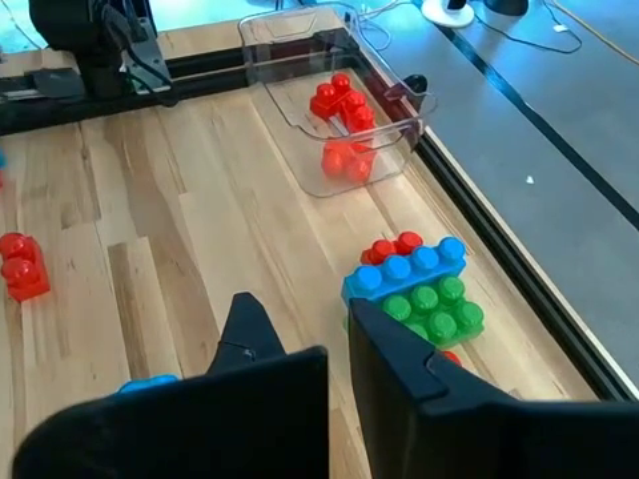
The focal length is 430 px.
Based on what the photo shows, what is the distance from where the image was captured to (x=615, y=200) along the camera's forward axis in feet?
5.823

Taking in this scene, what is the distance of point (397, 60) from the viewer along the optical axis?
2224mm

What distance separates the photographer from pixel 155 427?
45 mm

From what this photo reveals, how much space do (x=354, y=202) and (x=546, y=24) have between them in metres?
2.685

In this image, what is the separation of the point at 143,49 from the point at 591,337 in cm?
68.1

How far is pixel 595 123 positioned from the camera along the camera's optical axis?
2059 mm

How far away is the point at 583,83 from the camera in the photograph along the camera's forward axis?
7.337ft

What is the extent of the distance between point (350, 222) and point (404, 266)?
115 mm

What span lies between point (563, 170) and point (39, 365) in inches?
78.57

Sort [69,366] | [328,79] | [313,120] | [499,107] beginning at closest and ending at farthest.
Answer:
1. [69,366]
2. [313,120]
3. [328,79]
4. [499,107]

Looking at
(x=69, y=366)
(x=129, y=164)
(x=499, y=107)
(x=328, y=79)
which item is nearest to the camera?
(x=69, y=366)

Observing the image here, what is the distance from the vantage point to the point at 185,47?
675 mm

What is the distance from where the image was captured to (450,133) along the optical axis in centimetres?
193.0

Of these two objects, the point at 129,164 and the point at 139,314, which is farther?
the point at 129,164

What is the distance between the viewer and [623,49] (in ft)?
8.043

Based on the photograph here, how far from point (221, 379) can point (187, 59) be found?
691 millimetres

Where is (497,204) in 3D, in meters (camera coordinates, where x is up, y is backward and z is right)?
(0.139, -1.713, 0.703)

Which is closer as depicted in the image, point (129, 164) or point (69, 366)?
point (69, 366)

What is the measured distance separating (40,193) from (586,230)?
1788 mm

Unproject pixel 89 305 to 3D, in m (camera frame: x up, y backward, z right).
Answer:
(-0.067, -0.431, -0.232)

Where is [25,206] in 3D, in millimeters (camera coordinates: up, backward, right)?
(38, -494, -342)

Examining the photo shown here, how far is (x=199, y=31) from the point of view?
706 millimetres
